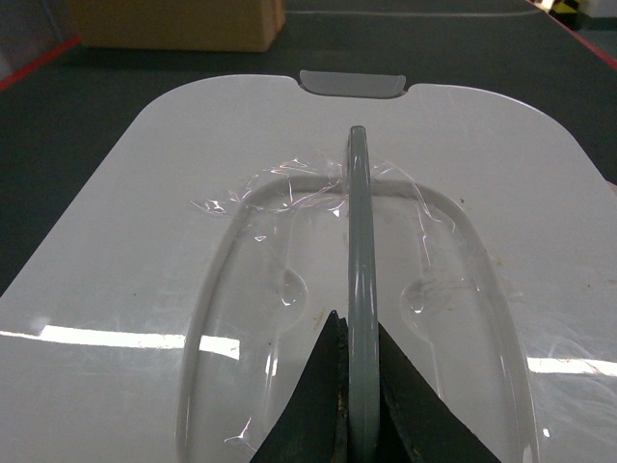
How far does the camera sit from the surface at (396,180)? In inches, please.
6.7 in
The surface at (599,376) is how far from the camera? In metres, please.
0.113 m
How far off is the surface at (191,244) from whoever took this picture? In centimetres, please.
14.7 cm
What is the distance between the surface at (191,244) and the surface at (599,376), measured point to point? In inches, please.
5.5 in
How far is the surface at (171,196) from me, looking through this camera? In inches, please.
6.5 in
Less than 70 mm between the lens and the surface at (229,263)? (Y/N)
N
